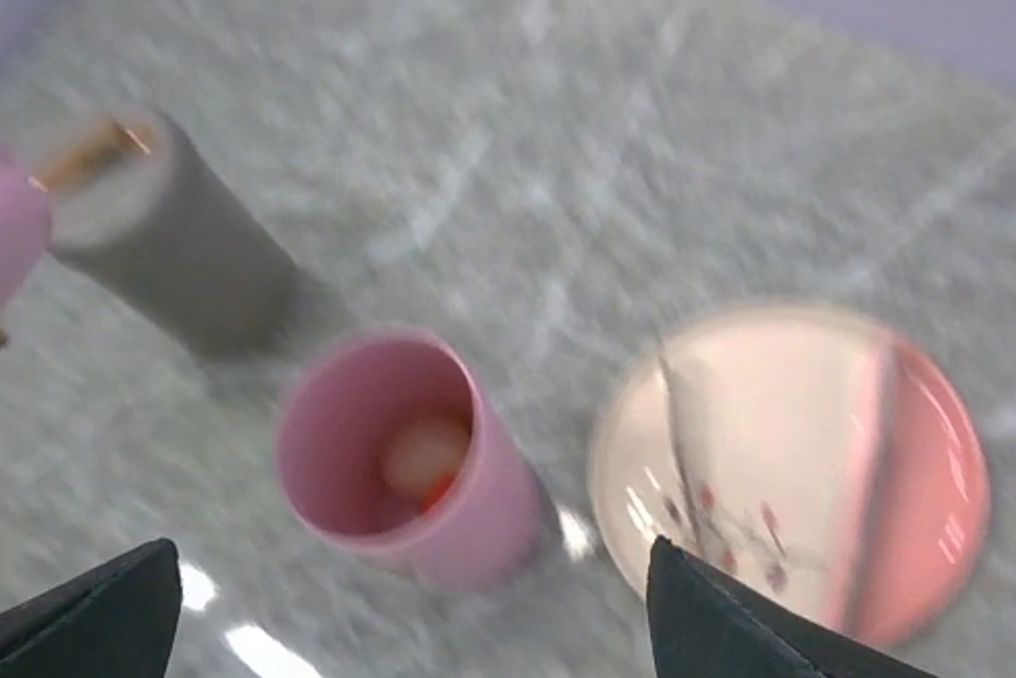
straight-line distance the grey canister at (146,223) to the plate at (834,489) = 41 cm
length of the grey canister at (146,223) = 17 cm
true width of the grey canister at (146,223) = 10 cm
the grey canister at (146,223) range from camera = 46 cm
